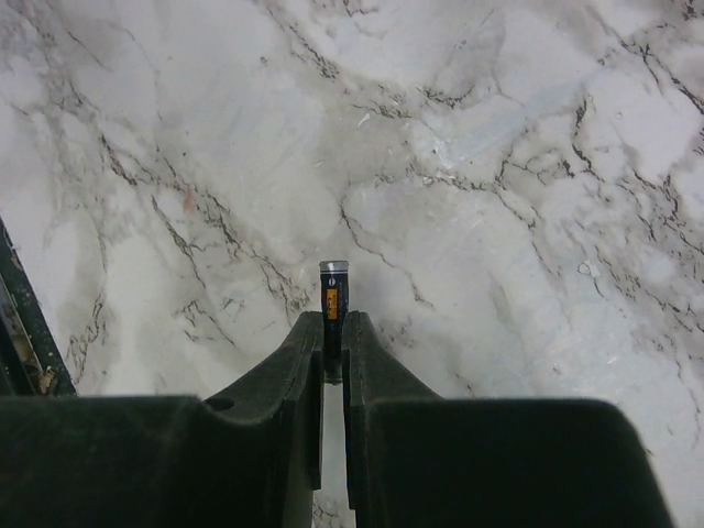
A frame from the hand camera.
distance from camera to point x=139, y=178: 0.193 meters
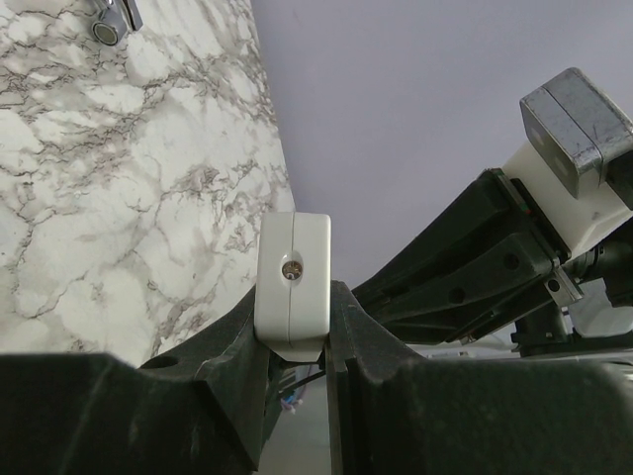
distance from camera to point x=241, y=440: 0.085 meters
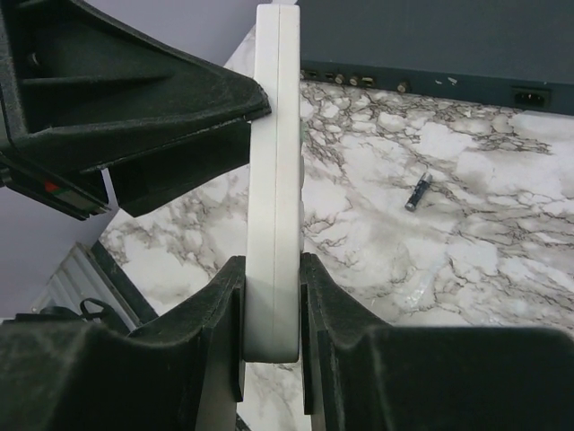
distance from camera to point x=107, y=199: 0.162 meters
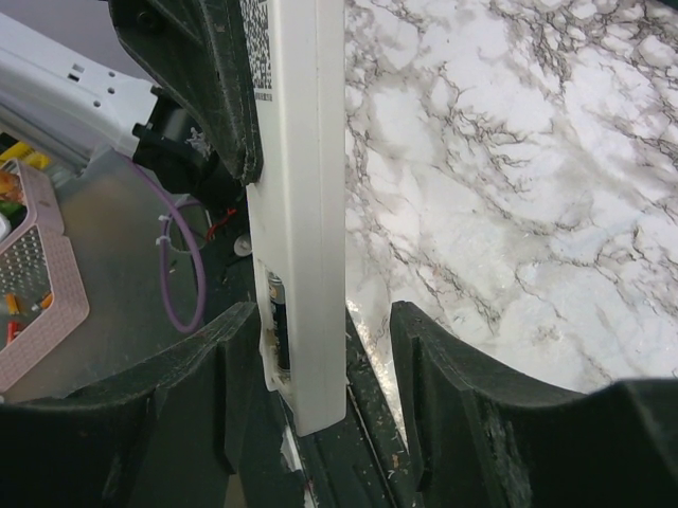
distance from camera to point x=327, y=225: 0.120 meters
